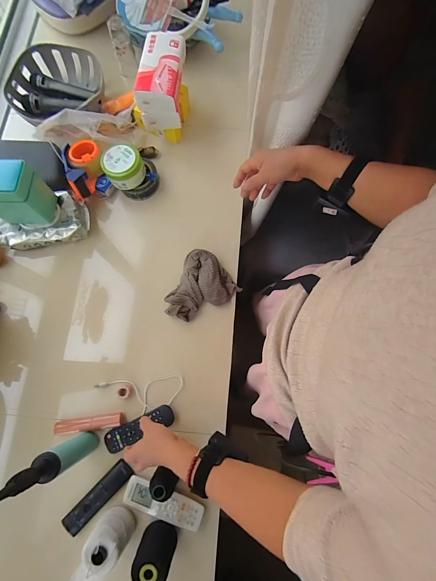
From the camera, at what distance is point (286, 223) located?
836 mm

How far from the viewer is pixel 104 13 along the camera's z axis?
2.684 ft

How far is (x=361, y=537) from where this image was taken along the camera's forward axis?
20.5 cm

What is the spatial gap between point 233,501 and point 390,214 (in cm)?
44.9

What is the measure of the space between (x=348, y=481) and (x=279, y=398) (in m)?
0.190

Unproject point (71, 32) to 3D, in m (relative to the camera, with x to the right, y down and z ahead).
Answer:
(-0.444, -0.778, 0.878)

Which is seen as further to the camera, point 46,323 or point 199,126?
point 46,323

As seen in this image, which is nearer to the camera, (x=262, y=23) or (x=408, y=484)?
(x=408, y=484)

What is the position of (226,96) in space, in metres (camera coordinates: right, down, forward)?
(0.026, -0.563, 0.841)

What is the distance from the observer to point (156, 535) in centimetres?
49.8

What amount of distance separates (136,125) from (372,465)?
2.863 feet

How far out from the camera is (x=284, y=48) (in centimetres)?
42.5

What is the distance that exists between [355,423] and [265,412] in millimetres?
308

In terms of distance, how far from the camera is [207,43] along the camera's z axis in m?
0.812

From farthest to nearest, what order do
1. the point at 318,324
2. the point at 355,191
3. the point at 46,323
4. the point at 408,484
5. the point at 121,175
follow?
1. the point at 46,323
2. the point at 121,175
3. the point at 355,191
4. the point at 318,324
5. the point at 408,484

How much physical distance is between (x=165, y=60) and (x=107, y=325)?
138.8cm

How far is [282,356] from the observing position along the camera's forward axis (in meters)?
0.398

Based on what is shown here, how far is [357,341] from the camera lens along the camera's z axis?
231 millimetres

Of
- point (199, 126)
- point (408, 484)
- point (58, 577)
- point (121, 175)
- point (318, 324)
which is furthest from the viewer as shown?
point (58, 577)

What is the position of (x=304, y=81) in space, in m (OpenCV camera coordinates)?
(0.122, -0.295, 0.411)

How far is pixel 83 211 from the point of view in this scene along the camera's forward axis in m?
0.695

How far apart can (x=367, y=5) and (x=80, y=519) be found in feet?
2.983

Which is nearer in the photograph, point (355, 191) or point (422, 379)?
point (422, 379)
